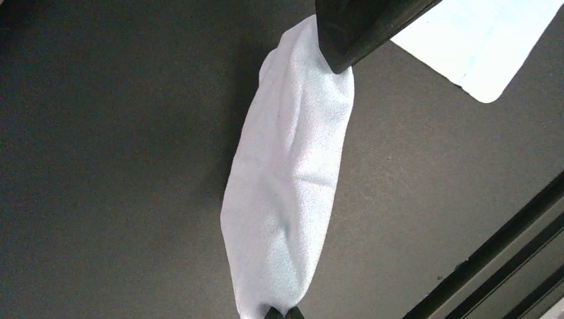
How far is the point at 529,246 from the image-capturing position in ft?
0.575

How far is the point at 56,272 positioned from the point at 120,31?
0.137 meters

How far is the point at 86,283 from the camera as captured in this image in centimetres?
16.2

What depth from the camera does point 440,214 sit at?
0.168 meters

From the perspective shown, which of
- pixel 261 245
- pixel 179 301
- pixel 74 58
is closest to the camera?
pixel 261 245

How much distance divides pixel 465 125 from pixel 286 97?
0.123 meters

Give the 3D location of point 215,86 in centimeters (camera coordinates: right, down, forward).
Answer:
(-3.4, -3.8, 15.1)

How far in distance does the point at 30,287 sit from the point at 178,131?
12.3 centimetres

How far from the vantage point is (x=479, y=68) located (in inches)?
6.14

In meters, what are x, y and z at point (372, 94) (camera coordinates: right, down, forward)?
(0.049, -0.034, 0.156)

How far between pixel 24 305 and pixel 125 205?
0.084 m

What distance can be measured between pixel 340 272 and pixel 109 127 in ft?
0.498

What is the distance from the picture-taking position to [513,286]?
176 mm

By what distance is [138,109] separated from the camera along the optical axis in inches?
5.93

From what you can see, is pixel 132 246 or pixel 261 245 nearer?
pixel 261 245

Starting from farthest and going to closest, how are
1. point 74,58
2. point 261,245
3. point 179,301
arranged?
point 179,301
point 74,58
point 261,245

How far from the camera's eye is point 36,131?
0.150m

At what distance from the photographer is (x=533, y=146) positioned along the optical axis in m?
0.166

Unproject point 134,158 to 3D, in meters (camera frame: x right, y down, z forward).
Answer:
(-0.079, 0.000, 0.154)

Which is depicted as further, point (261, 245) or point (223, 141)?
point (223, 141)

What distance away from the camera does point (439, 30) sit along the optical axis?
0.150 metres

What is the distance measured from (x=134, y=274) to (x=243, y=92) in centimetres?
11.9
